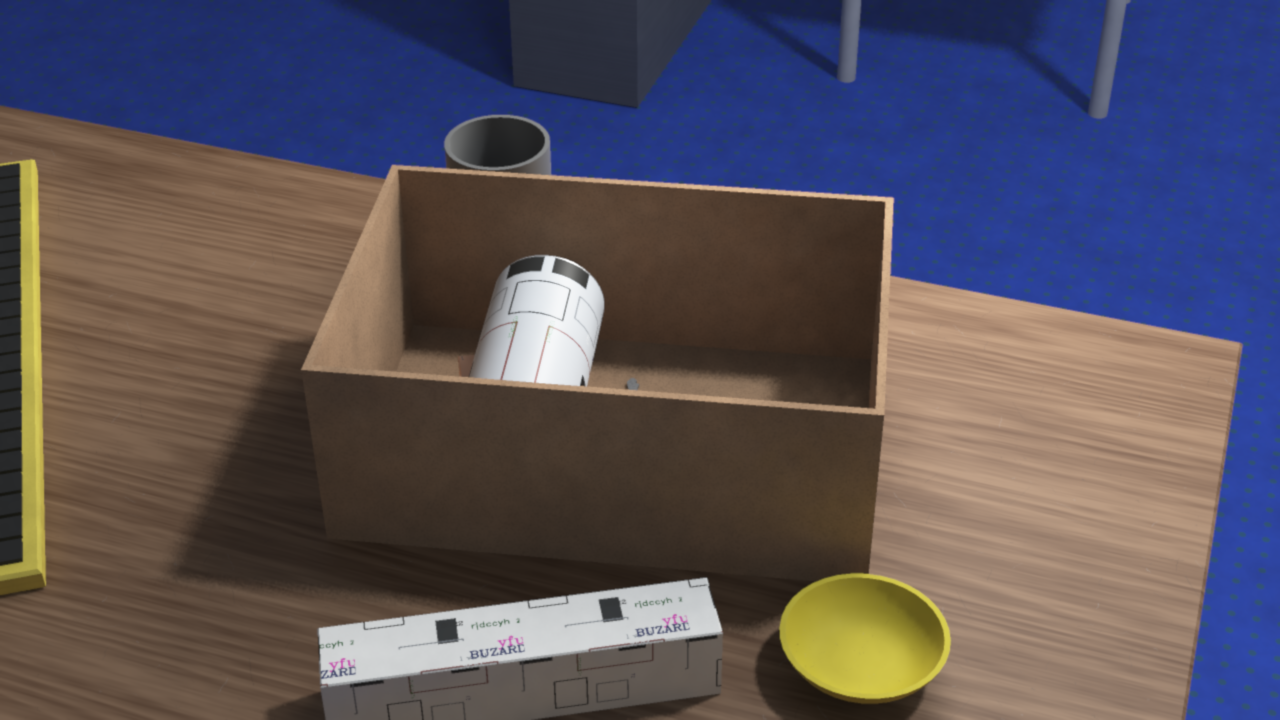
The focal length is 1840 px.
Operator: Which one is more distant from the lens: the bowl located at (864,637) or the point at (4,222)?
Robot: The point at (4,222) is deeper.
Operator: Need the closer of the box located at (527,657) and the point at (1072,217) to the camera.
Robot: The box located at (527,657), it seems.
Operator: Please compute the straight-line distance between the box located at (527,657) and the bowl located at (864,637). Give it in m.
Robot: My estimate is 0.183 m.
